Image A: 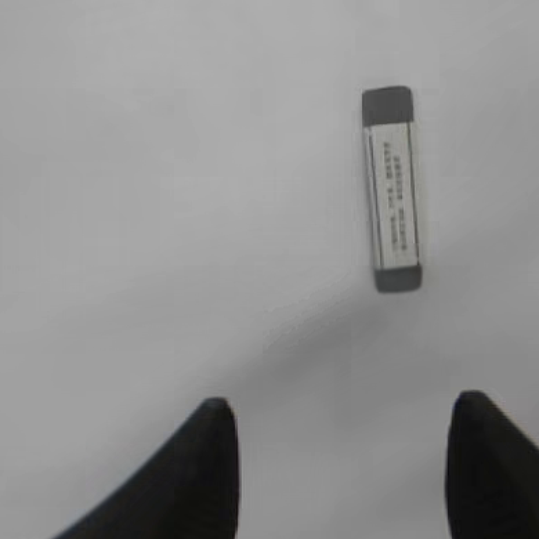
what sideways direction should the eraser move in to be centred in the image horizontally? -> left
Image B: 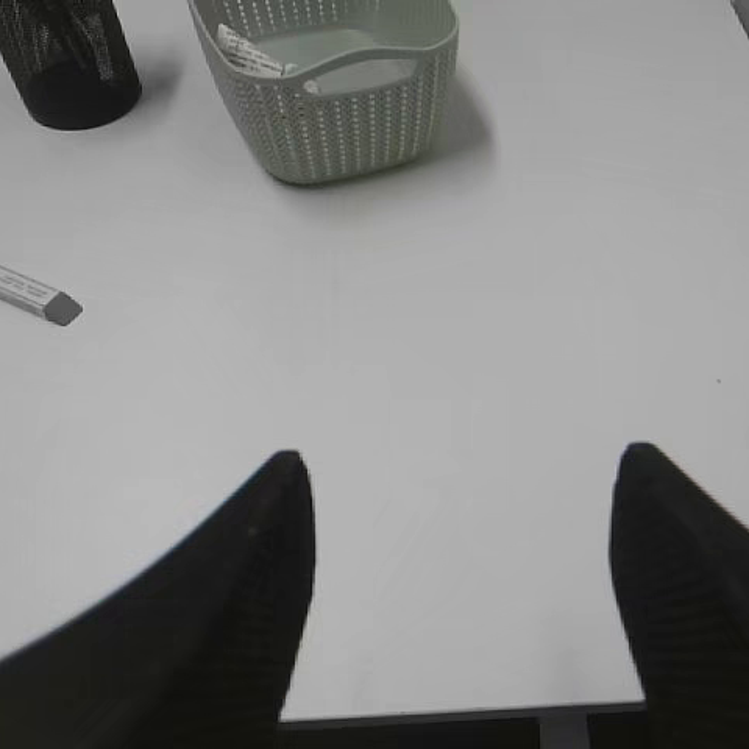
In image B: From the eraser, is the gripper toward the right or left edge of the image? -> right
